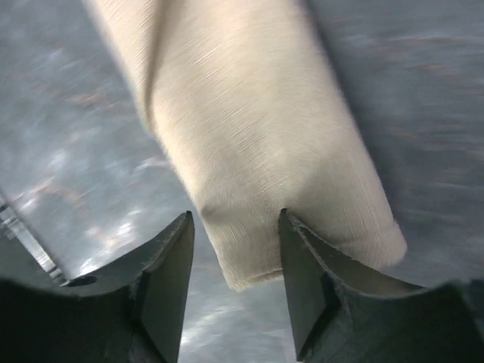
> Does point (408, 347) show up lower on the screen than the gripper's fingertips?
yes
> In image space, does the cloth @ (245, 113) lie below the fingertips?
no
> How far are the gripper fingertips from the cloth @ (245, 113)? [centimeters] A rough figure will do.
5 centimeters
